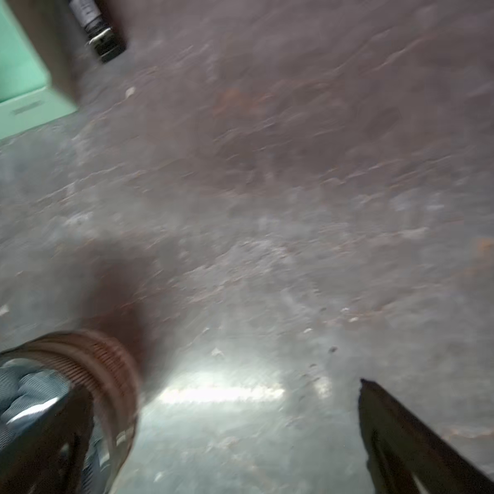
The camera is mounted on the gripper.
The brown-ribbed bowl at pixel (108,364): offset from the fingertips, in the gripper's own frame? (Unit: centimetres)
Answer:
8.1 centimetres to the left; 7.3 centimetres down; 7.7 centimetres forward
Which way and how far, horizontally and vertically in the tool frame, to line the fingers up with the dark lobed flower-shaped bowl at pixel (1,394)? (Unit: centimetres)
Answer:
15.6 centimetres to the left; 8.9 centimetres down
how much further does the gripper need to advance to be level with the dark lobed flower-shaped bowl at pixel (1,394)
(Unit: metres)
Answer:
0.066 metres
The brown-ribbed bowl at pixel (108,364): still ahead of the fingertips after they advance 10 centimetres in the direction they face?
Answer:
no
